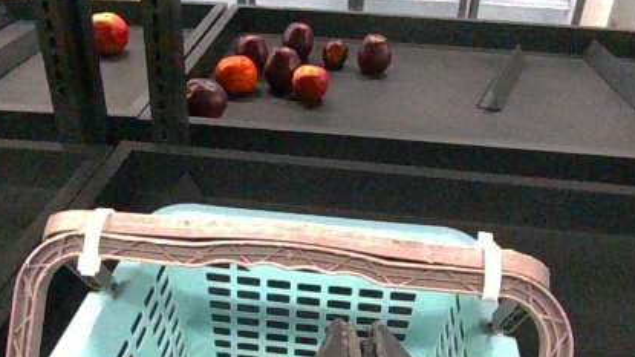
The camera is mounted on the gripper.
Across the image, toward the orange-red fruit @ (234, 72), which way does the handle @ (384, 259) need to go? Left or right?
left
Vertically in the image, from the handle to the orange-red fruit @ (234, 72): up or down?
up
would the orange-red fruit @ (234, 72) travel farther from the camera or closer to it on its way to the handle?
closer
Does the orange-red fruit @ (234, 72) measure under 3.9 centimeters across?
nope
